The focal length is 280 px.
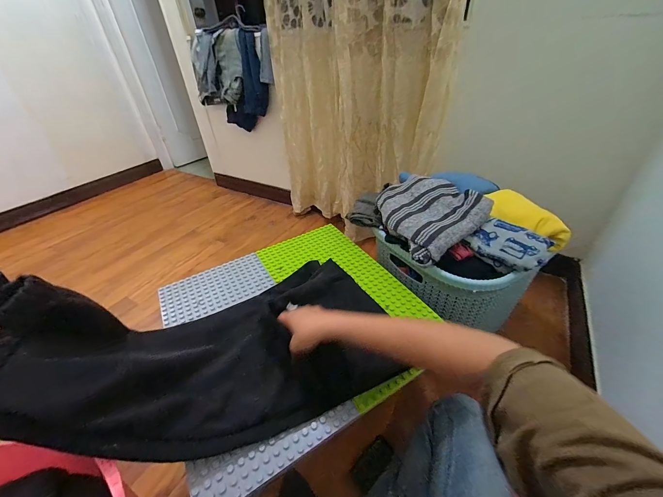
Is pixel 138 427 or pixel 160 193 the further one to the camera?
pixel 160 193

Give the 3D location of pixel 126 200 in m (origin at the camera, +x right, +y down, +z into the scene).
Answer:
(-1.302, -0.306, 1.788)

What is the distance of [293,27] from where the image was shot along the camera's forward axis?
1.04 metres

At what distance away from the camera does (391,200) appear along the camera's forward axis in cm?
74.8

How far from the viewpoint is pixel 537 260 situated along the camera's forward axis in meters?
0.58

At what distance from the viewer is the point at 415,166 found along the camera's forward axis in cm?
101.0

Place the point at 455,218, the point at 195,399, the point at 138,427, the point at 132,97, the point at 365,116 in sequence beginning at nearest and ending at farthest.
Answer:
the point at 138,427 → the point at 195,399 → the point at 455,218 → the point at 365,116 → the point at 132,97

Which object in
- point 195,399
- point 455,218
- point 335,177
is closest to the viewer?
point 195,399

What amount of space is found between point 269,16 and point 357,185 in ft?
2.30

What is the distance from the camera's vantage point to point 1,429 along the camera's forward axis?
0.28 metres

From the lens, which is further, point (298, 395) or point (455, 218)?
point (455, 218)

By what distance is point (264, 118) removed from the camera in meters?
1.35

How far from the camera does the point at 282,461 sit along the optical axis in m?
0.41

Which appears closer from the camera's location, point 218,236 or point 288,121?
point 288,121

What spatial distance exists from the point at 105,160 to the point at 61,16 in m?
0.75

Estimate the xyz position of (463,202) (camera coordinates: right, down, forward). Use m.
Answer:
(0.326, -0.113, 0.698)

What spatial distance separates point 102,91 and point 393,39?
73.45 inches

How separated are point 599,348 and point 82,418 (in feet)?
3.43

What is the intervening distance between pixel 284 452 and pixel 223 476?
0.09 metres

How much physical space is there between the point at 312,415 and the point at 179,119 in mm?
2213

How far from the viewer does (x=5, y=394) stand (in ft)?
0.95

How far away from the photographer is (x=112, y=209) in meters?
1.71

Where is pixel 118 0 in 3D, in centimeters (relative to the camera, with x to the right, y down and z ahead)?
(-119.6, -139.8, 158.7)
